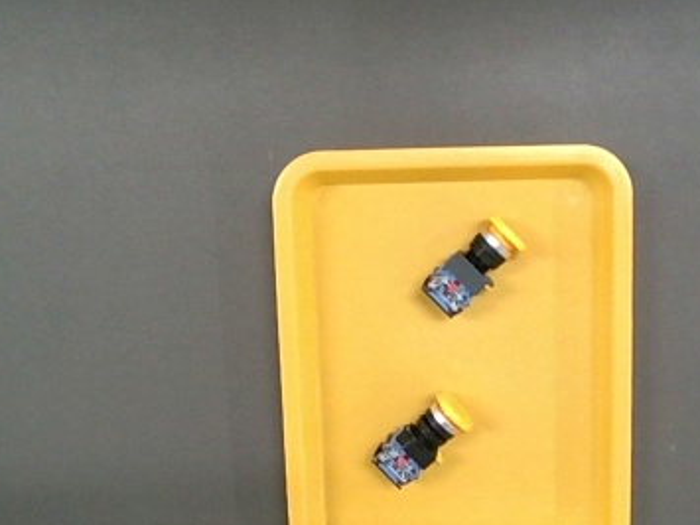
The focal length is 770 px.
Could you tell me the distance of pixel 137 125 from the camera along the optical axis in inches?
24.35

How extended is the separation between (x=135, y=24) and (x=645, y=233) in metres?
0.43

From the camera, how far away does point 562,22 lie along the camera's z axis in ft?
1.89

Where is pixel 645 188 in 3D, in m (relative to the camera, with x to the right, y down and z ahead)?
(0.228, -0.057, 0.573)

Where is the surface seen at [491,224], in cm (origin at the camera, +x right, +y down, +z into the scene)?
(10.6, -2.8, 56.3)

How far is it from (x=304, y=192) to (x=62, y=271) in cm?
21.0

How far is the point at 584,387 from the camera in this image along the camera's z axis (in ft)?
1.91

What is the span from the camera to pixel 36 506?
2.112ft

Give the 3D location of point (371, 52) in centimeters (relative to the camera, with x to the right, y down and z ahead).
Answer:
(1.8, -15.9, 59.5)

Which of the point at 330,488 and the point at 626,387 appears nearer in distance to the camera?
the point at 626,387

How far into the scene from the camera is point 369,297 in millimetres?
598

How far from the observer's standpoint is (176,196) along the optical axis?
618mm

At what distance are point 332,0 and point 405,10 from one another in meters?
0.06

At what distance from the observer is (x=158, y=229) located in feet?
2.04

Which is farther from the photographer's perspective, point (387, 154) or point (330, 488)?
point (330, 488)

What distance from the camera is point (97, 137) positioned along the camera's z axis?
0.62 meters

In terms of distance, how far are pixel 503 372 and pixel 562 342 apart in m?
0.05

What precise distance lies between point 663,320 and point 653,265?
0.145ft

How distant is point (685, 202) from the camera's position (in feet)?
1.87

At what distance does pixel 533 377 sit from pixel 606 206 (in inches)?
5.65

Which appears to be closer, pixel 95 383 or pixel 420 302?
pixel 420 302
